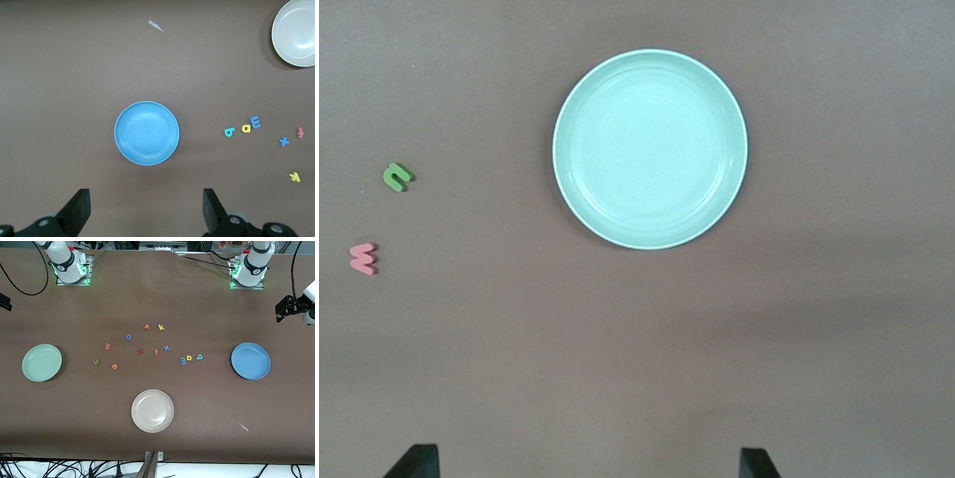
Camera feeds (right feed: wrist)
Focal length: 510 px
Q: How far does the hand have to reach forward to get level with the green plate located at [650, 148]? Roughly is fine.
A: 0.39 m.
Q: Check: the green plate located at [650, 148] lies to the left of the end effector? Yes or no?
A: No.
